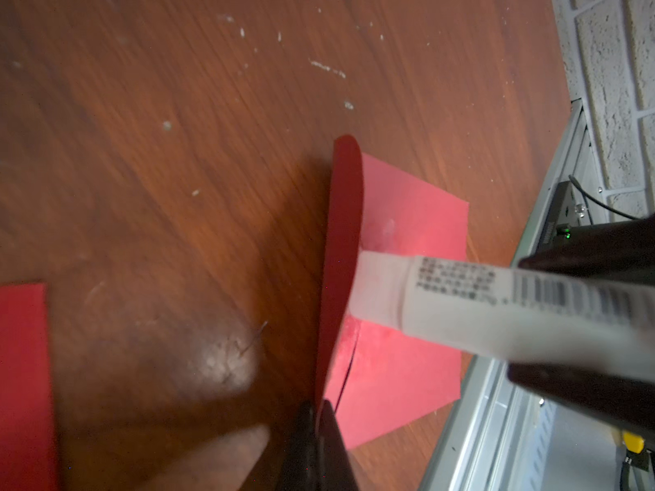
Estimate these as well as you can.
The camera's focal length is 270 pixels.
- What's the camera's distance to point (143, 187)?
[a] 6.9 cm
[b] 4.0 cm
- a
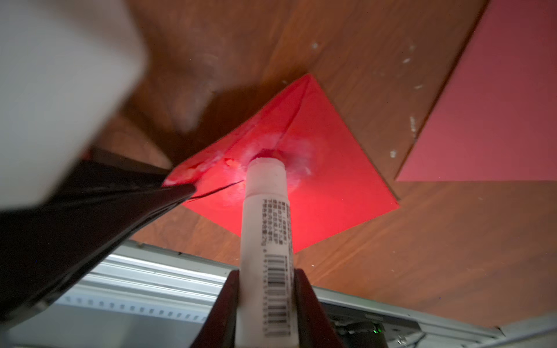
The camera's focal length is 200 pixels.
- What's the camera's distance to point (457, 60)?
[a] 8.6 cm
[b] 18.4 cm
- a
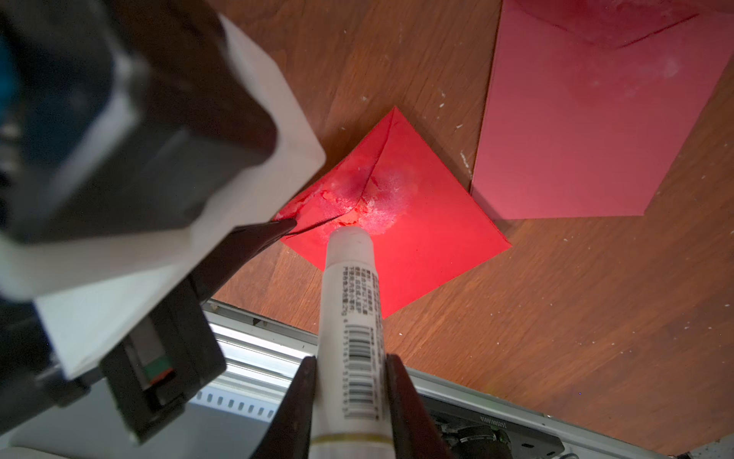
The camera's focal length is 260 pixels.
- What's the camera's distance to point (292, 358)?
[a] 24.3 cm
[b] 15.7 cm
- a
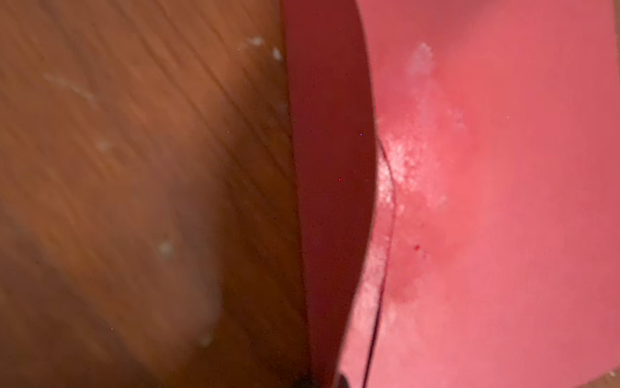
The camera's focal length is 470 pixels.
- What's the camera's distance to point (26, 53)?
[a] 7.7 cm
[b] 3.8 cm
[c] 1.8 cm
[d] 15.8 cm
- a
